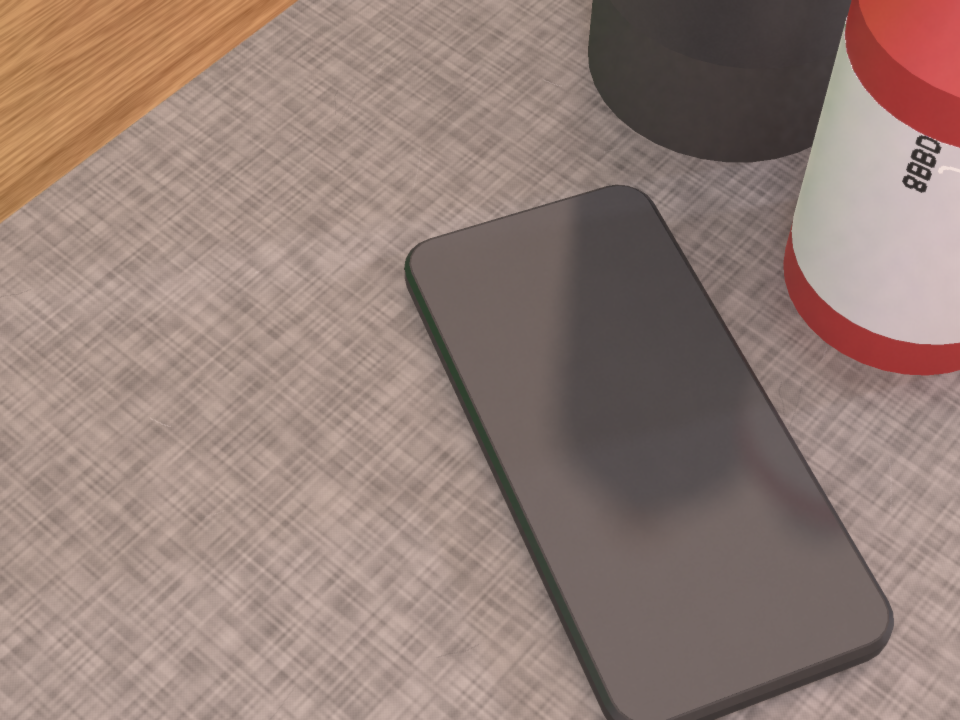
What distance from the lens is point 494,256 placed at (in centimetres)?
46.6

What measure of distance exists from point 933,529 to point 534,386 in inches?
4.37

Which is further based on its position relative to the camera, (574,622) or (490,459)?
(490,459)

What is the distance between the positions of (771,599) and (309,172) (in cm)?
19.1

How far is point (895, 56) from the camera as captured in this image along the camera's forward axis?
375mm

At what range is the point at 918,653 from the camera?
40.6cm

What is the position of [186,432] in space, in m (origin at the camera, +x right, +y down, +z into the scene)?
(-0.079, 0.020, 0.440)

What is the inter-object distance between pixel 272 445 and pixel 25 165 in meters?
1.194

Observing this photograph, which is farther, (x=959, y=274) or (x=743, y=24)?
(x=743, y=24)

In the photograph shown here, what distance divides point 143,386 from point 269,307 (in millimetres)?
42

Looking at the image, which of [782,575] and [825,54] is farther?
[825,54]

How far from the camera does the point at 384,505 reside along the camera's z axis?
0.428 metres

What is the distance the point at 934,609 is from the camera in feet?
1.356

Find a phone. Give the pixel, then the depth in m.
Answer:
(643, 461), 0.427 m

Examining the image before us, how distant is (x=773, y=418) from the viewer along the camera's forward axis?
436mm

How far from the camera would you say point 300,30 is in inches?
20.78

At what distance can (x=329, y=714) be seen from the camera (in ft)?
1.297

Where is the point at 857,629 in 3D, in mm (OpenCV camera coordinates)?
(93, 66, 401)
